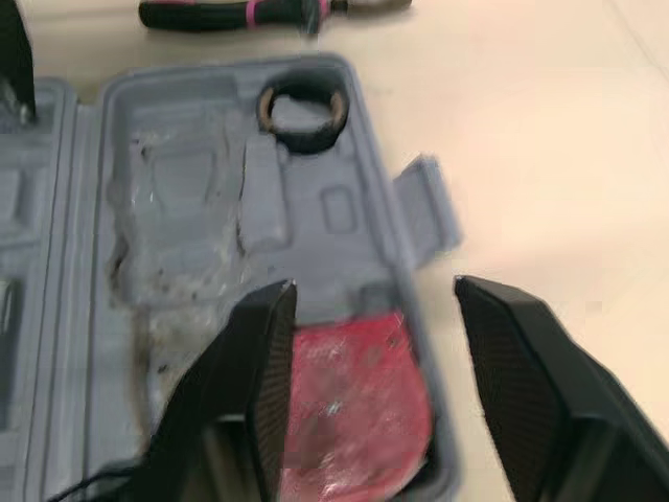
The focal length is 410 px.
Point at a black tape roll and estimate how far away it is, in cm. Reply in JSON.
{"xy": [317, 86], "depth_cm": 20.1}
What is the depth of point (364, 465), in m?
0.130
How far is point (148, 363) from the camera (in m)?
0.149
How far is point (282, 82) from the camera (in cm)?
19.9
